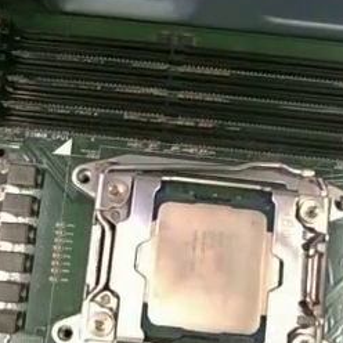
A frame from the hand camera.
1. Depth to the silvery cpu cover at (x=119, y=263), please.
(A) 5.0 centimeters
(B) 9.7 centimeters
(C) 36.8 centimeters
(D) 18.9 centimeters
D
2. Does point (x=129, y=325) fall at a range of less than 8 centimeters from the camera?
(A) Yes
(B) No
B
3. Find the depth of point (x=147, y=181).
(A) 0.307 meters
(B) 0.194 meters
B
